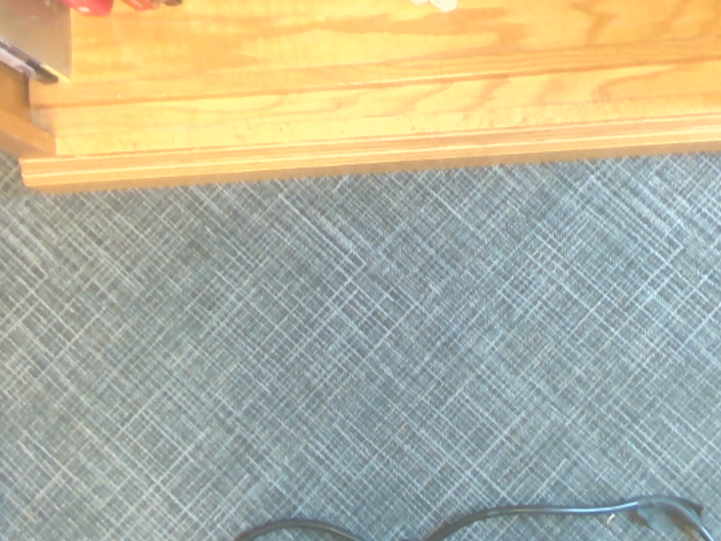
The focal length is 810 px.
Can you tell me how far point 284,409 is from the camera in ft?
2.958

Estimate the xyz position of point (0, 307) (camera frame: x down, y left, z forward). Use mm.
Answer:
(42, 404, 935)

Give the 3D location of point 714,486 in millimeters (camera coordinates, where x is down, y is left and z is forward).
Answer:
(230, -376, 855)

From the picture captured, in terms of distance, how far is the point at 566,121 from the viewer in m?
0.807

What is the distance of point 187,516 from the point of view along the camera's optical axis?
0.903 m

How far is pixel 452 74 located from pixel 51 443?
594mm

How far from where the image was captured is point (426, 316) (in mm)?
894

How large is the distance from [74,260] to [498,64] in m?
0.514

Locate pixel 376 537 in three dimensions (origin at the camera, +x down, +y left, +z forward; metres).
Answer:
(0.290, -0.018, 0.884)

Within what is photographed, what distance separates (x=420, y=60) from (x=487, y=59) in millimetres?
67

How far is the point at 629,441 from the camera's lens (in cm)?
86.4

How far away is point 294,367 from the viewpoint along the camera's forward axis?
2.965 feet

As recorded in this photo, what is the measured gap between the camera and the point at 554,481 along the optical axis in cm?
86.8

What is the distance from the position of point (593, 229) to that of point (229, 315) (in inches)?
16.24

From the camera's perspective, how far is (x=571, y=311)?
34.50 inches

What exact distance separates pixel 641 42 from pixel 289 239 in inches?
16.46

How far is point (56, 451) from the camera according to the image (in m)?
0.919

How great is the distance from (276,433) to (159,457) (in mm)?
132
